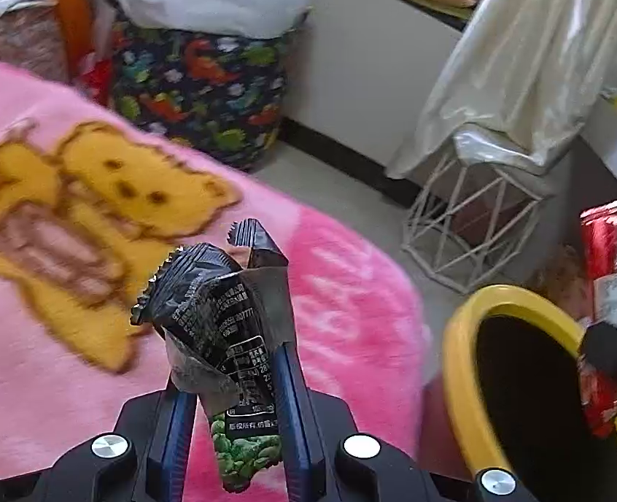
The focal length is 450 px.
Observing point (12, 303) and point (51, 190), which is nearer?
point (12, 303)

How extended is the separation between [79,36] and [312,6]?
0.814 meters

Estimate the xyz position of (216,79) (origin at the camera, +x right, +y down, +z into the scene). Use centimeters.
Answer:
(-21.8, -42.9, 104.4)

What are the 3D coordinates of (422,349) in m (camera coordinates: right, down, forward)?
(0.095, 0.079, 0.353)

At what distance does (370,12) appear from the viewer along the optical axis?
127.5 centimetres

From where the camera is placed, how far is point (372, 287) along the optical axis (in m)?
0.354

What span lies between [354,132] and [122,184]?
4.250 ft

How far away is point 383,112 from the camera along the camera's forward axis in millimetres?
1444

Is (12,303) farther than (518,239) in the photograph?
No

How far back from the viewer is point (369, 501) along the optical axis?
0.233 feet

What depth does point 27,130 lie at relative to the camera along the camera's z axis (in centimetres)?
28.7

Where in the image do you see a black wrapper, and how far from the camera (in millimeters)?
(224, 331), 109 millimeters

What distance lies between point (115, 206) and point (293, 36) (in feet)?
3.258

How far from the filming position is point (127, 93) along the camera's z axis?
3.715ft

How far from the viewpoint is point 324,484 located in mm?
75

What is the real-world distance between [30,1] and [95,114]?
1.041 metres

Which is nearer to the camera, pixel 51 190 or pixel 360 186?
pixel 51 190

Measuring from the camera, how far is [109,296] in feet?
0.805
